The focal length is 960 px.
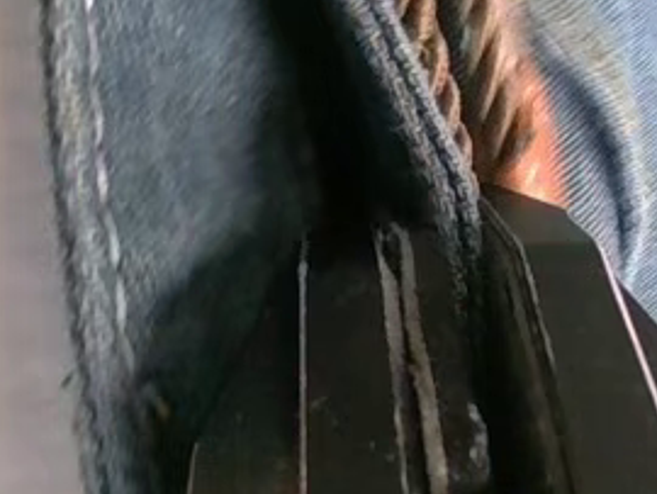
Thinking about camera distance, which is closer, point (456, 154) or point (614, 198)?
point (456, 154)

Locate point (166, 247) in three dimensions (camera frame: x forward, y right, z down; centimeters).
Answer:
(8.4, -1.4, 0.0)

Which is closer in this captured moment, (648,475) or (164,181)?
(648,475)

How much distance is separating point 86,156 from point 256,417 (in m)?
0.031

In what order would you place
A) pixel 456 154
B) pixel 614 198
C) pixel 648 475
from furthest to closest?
1. pixel 614 198
2. pixel 456 154
3. pixel 648 475

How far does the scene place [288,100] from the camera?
0.090m

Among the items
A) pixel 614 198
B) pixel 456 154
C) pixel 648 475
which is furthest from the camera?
pixel 614 198

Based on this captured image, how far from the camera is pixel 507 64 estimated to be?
0.087 m

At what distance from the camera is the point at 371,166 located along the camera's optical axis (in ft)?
0.279

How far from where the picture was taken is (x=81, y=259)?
8.1 cm

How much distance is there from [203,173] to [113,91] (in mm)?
11

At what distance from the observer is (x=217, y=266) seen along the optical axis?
0.086m

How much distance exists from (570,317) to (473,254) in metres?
0.014

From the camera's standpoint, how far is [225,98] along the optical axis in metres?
0.088

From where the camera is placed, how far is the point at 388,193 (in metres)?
0.084

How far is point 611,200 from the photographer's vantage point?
0.421 ft

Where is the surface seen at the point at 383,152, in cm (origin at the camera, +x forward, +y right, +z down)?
(8.3, 0.5, -0.8)

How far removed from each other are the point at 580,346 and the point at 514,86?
0.031 m

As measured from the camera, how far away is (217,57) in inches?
3.45

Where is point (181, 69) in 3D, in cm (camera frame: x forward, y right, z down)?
(8.6, -1.3, -1.6)

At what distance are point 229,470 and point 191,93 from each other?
3.9 centimetres

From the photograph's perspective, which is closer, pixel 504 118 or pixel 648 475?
pixel 648 475
